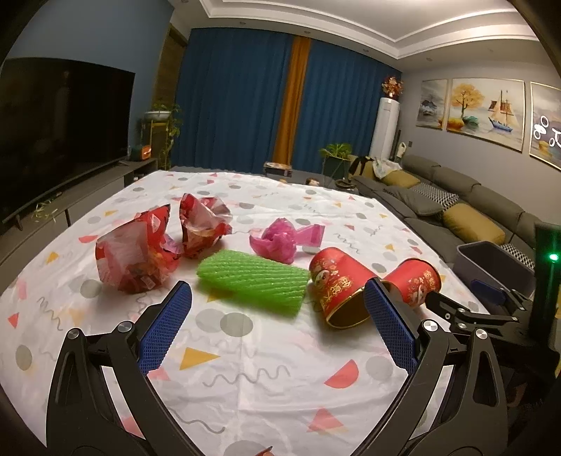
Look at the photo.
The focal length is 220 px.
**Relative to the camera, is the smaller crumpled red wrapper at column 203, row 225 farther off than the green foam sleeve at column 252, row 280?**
yes

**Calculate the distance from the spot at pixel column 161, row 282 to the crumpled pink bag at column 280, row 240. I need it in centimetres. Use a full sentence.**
Measured in 3D, the distance from the spot at pixel column 161, row 282 to the crumpled pink bag at column 280, row 240 is 15.3 cm.

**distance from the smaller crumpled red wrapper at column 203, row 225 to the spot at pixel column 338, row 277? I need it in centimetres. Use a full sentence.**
The actual distance between the smaller crumpled red wrapper at column 203, row 225 and the spot at pixel column 338, row 277 is close to 17.1 cm.

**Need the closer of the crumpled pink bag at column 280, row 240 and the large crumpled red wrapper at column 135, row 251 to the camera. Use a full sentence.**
In the depth comparison of the crumpled pink bag at column 280, row 240 and the large crumpled red wrapper at column 135, row 251, the closer one is the large crumpled red wrapper.

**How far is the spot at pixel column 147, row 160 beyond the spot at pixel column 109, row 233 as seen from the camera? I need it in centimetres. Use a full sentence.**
Compared with the spot at pixel column 109, row 233, the spot at pixel column 147, row 160 is farther from the lens by 158.0 cm.

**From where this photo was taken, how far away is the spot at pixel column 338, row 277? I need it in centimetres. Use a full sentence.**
The spot at pixel column 338, row 277 appears at a camera distance of 20.7 cm.

